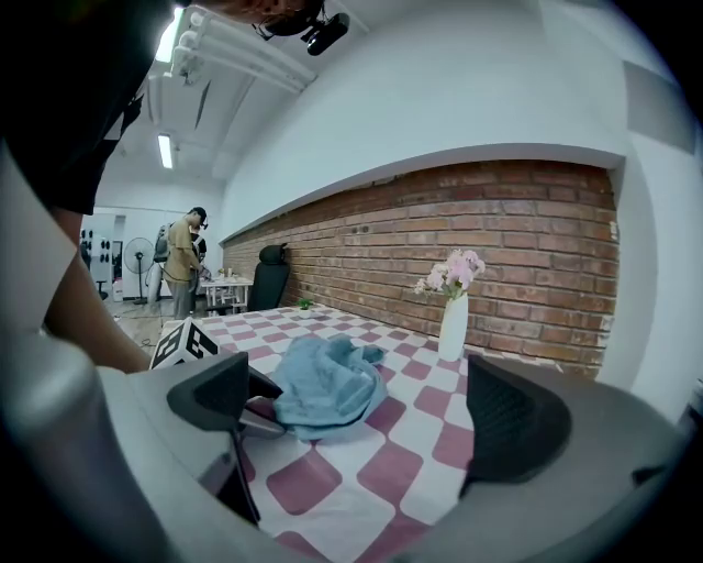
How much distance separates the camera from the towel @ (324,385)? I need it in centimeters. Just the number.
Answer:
29.2
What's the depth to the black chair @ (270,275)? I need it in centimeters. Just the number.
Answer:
121.1
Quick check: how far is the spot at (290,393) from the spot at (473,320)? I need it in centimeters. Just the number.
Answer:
60.6
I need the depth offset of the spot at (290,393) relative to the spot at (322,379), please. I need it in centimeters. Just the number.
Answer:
-4.1
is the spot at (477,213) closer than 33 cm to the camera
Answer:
No
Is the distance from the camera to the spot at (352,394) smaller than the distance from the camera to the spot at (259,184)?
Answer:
Yes
